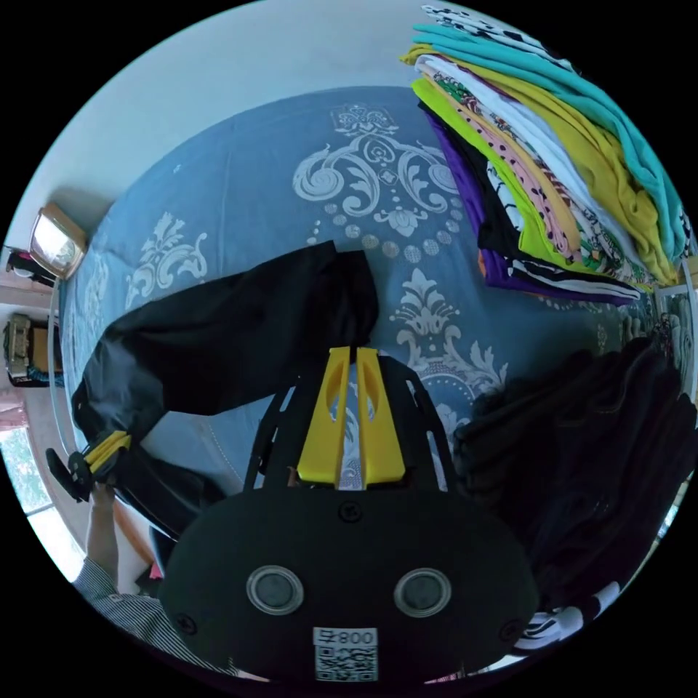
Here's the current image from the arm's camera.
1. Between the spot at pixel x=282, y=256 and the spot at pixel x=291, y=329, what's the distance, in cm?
10.4
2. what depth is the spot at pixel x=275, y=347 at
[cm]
25.8
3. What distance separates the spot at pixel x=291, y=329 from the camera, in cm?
25.5
